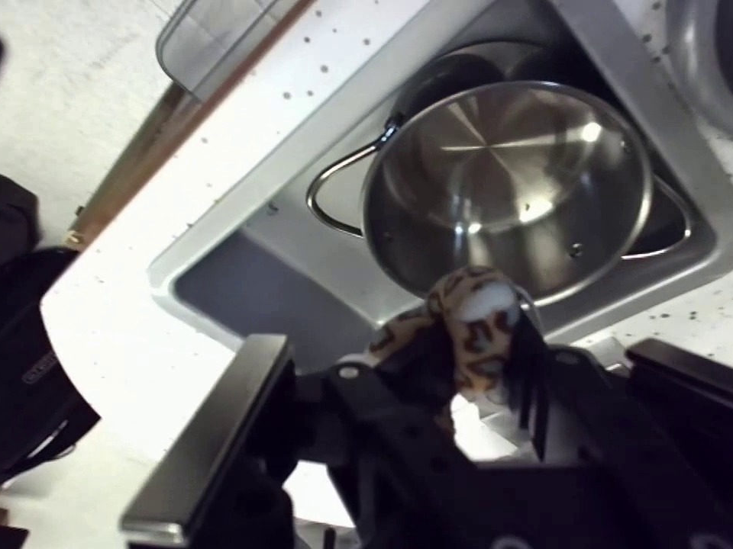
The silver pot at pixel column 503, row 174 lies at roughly 10.0 in from the camera.
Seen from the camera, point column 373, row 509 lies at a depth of 3.9 in.
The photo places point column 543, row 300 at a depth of 10.9 in.
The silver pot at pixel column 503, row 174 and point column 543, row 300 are 2.7 in apart.
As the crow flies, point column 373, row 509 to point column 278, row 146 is 6.3 in.
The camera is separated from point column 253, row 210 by 9.8 in.
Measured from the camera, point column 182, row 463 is 3.7 in away.
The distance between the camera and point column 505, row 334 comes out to 5.6 in.
